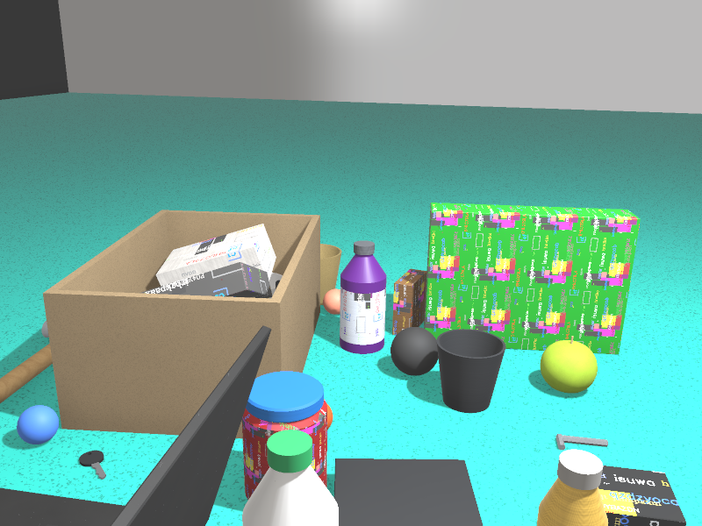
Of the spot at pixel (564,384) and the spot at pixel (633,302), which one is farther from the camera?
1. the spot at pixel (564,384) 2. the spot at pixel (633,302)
2
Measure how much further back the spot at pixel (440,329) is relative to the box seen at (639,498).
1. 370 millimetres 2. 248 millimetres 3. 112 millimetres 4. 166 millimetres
1
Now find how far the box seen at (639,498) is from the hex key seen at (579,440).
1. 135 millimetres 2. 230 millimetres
1
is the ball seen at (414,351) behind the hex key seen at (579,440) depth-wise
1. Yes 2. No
1
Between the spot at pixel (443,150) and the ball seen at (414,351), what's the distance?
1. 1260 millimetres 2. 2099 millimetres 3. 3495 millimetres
2
